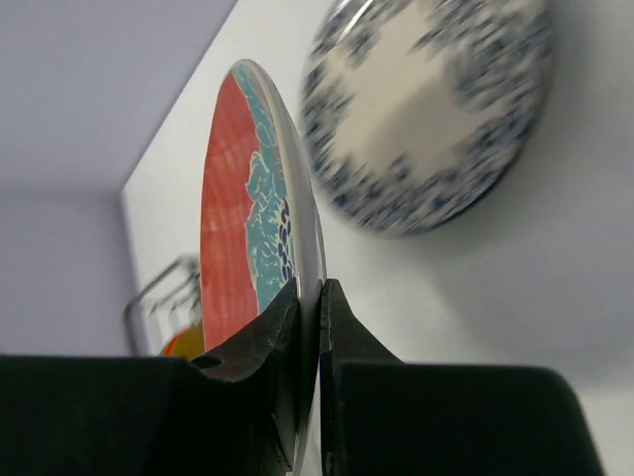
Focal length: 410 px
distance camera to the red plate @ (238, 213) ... 26 cm.
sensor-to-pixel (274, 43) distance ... 47 cm.
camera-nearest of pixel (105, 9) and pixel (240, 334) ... Pixel (240, 334).
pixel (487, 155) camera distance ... 26 cm.
